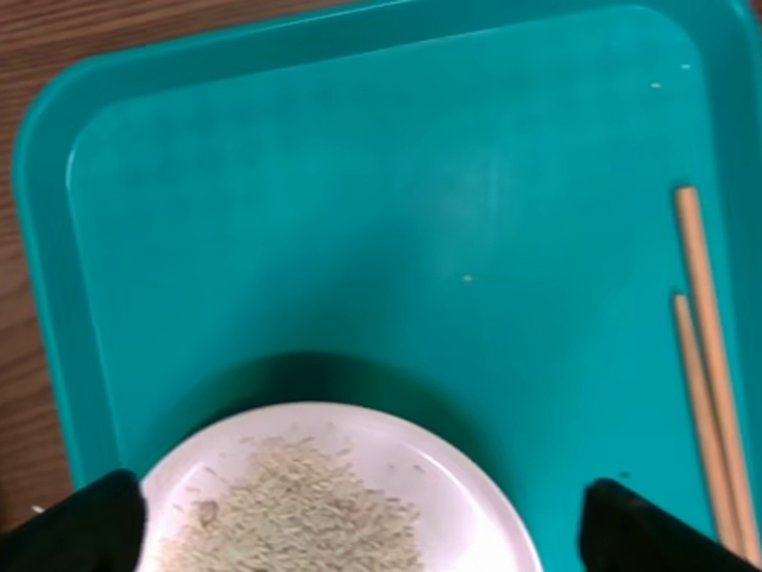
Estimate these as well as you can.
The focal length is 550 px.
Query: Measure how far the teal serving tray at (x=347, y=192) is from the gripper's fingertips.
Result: 16.1 centimetres
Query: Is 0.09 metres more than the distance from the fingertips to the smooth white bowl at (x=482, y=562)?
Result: no
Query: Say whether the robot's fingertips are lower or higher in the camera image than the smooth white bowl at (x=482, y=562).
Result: higher
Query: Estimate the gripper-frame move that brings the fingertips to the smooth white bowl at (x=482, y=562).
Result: right: 5.0 centimetres, down: 12.3 centimetres, forward: 8.7 centimetres
